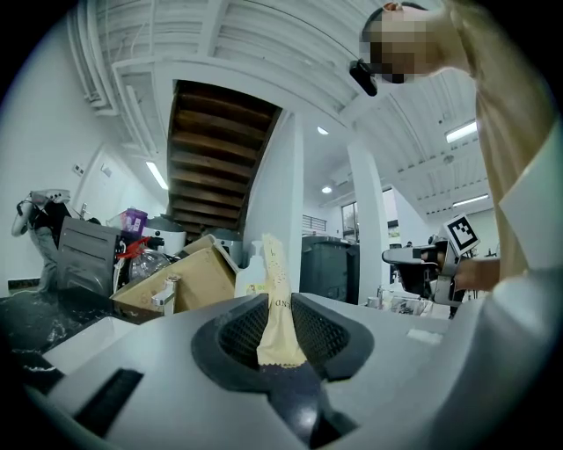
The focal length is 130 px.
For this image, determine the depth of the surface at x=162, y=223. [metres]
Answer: The depth is 1.107 metres.
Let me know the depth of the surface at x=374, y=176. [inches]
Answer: Depth: 51.7 inches.
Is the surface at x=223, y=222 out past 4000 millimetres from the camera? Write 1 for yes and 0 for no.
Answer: 0
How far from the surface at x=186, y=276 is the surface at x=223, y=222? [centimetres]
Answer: It comes to 215.7 centimetres.
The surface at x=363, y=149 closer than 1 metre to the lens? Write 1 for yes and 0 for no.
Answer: 0
